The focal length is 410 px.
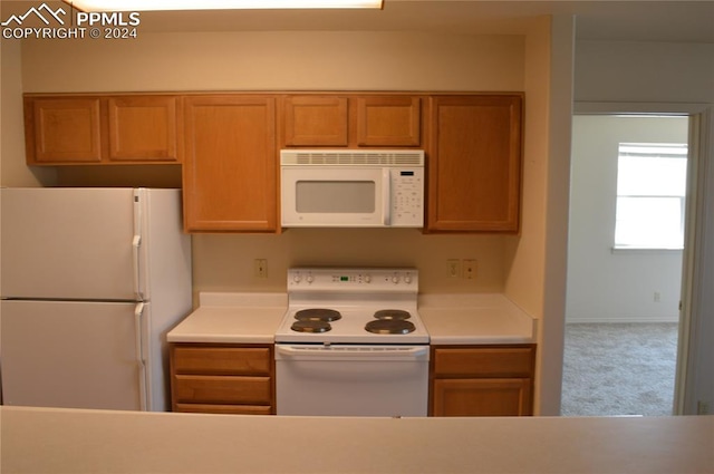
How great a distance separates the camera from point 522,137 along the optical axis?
7.48ft

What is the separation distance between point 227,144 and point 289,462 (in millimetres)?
1945

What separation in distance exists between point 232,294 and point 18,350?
1.10 m

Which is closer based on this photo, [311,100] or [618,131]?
[311,100]

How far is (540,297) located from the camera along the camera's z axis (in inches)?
81.8

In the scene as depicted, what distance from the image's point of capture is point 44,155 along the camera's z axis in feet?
7.62

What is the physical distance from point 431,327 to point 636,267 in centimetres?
399

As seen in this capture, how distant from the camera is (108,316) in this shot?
6.73 ft

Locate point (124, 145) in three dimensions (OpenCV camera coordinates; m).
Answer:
(-1.33, -0.52, 2.31)

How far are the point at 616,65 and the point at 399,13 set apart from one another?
1329 mm

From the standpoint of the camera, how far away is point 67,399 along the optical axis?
211 centimetres

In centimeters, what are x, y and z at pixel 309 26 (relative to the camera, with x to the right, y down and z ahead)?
(-26, -117, 225)

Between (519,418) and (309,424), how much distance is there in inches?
16.7

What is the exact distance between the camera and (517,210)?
230cm

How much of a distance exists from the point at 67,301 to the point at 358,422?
194 centimetres

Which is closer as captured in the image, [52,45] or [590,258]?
[52,45]

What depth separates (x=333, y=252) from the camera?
264 cm

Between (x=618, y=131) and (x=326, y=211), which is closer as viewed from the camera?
(x=326, y=211)

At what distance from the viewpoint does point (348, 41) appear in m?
2.32

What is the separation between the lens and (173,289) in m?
2.34

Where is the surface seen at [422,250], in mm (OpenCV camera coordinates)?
(424, 87, 2633)
